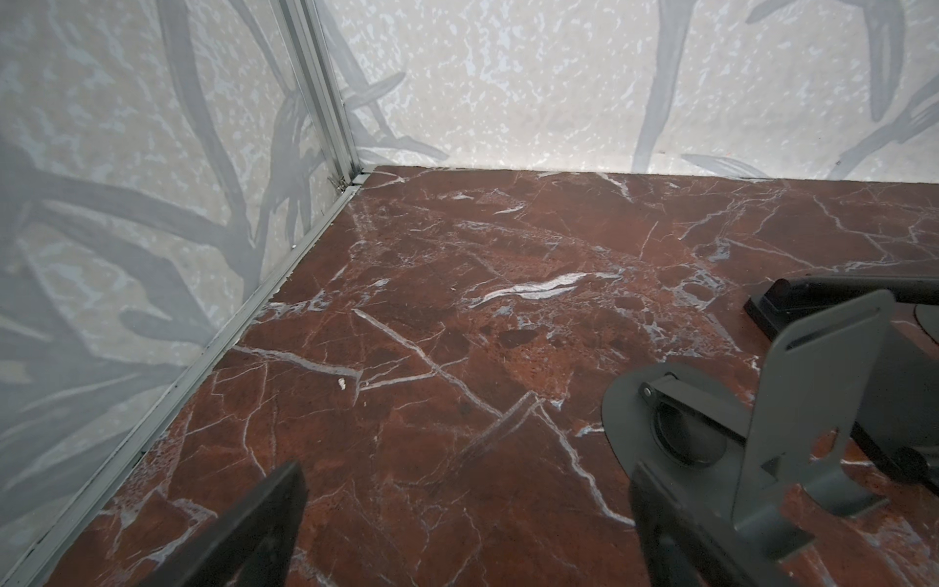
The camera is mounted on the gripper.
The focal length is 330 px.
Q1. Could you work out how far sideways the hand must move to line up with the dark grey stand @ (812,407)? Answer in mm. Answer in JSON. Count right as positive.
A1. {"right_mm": 126}

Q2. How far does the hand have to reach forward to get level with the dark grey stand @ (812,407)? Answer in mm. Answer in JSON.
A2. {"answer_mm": 26}

